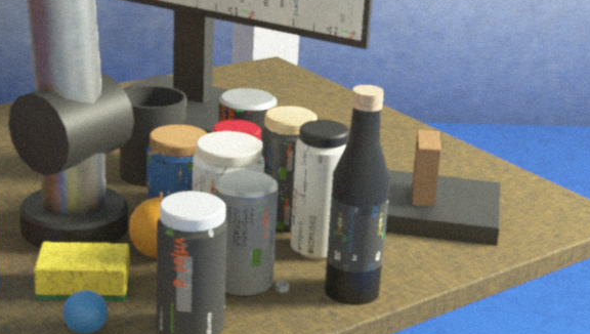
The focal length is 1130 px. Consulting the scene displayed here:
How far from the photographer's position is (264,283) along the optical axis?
47.41 inches

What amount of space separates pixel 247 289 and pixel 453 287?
0.231 m

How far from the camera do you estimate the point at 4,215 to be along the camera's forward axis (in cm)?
135.5

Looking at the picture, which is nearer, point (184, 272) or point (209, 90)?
point (184, 272)

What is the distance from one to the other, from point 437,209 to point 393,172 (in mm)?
117

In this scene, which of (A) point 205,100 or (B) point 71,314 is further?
(A) point 205,100

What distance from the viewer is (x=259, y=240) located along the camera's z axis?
1.178 meters

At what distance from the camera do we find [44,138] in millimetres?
1233

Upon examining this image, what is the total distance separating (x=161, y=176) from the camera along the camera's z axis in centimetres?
133.4

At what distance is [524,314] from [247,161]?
170.6cm

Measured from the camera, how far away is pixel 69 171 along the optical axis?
126.0 centimetres

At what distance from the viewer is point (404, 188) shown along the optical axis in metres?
1.430

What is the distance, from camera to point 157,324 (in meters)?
1.120

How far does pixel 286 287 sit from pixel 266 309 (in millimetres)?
44

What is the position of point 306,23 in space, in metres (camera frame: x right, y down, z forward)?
(0.016, -0.201, 1.579)

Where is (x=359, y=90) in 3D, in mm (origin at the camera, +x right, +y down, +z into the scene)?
(64, -77, 1134)

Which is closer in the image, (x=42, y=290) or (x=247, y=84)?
(x=42, y=290)

